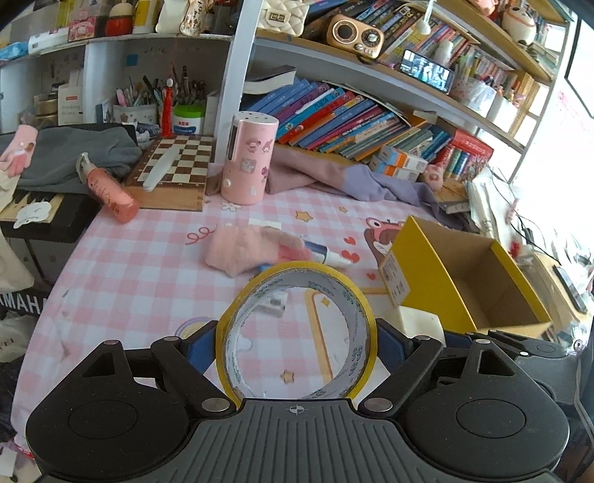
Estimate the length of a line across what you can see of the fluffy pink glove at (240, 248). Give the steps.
Real span ~ 12.4 cm
Opposite edges: (206, 256), (295, 236)
Apparent span = sqrt((295 - 206)**2 + (256 - 236)**2) = 91 px
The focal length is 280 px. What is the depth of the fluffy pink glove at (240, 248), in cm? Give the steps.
Depth = focal length * real span / apparent span = 280 * 12.4 / 91 = 38.2 cm
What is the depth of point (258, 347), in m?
0.30
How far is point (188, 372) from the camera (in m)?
0.07
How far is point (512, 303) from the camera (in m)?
0.39
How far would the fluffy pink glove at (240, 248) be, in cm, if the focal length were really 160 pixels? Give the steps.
Depth = focal length * real span / apparent span = 160 * 12.4 / 91 = 21.8 cm
